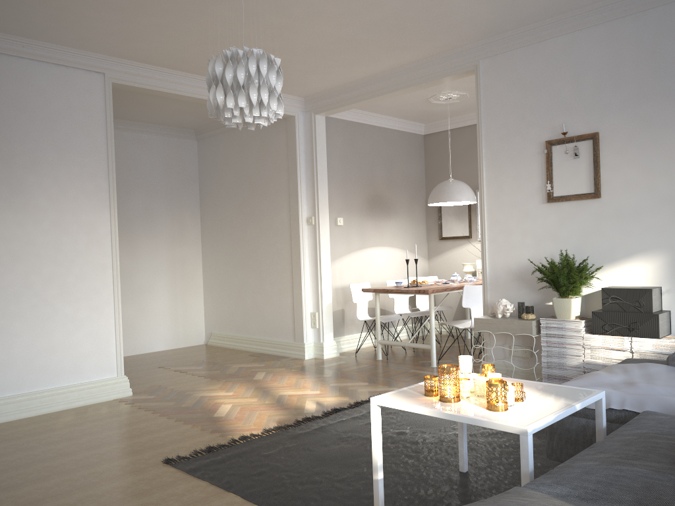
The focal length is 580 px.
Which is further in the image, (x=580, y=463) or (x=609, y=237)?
(x=609, y=237)

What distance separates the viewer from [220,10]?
3942mm

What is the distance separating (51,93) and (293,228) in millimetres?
2687

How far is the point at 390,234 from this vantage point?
733cm

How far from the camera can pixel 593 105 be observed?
4.18 meters

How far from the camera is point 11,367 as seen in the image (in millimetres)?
4276

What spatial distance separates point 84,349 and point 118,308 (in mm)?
415

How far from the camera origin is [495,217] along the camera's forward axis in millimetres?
4765

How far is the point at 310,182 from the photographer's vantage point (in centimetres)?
633

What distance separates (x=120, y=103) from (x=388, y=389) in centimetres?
405

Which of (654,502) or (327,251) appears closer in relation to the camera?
(654,502)

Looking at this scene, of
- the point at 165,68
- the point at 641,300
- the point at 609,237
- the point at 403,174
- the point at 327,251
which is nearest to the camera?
the point at 641,300

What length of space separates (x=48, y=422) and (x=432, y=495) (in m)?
2.90

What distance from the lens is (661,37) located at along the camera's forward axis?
3.85 m

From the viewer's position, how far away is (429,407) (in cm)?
229

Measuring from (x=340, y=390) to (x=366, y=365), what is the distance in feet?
3.47

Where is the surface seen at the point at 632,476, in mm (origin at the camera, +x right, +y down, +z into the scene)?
(843, 613, 1671)

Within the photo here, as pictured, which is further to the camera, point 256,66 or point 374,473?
point 256,66

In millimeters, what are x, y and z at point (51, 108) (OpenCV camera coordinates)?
(-2206, -1186, 4502)

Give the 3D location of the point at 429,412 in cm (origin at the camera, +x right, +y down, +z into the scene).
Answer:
(35, 58, 226)

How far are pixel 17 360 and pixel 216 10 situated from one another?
290 centimetres

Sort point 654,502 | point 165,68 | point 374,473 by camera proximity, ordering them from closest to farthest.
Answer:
point 654,502 < point 374,473 < point 165,68

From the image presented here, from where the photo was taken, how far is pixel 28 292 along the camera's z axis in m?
4.37
